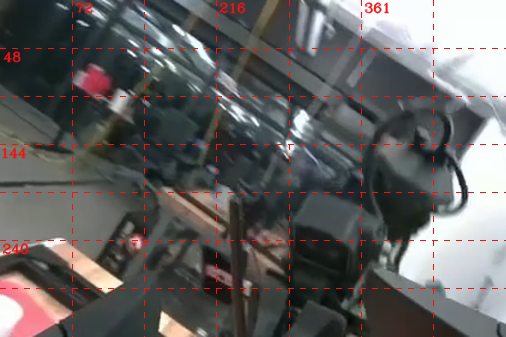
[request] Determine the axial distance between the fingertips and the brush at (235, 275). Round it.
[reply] 7 in.
